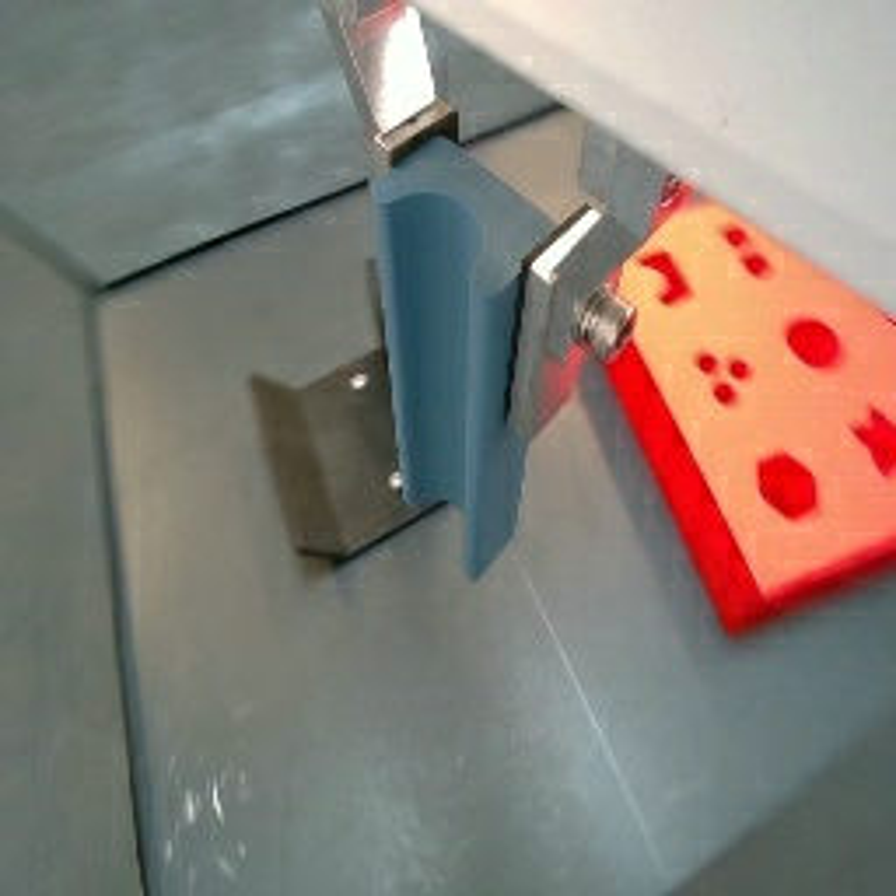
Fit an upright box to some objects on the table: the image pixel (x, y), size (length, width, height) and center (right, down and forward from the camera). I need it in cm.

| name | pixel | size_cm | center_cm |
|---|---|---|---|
| black metal bracket | [330, 442] | [11.6, 9.9, 3.5] | [-7.4, -0.2, 38.6] |

